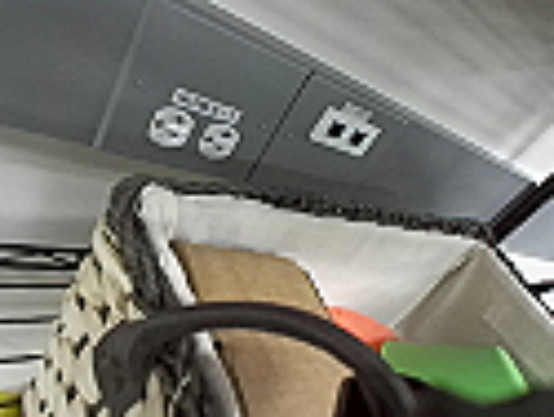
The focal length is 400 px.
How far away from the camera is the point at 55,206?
38.1cm

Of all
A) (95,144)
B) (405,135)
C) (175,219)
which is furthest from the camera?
(405,135)

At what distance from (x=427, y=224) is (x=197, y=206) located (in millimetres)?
227

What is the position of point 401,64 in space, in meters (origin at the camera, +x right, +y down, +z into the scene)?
(0.129, -0.150, 0.408)

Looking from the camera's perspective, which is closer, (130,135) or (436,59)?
(130,135)

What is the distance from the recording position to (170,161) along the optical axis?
0.343 meters

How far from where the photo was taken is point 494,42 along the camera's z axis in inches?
16.76

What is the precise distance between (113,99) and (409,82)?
300 mm

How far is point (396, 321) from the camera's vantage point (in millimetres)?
434

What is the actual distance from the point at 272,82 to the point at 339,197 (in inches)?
6.47

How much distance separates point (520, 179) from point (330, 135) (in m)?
0.349

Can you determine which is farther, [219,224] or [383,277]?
[383,277]

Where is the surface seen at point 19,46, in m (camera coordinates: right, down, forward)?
(-0.158, -0.100, 0.256)

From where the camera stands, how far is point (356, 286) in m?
0.362

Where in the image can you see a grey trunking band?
(268,113)

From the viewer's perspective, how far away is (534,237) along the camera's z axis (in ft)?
2.175

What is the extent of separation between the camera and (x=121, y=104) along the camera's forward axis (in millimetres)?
299

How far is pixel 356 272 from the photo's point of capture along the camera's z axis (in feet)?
1.141
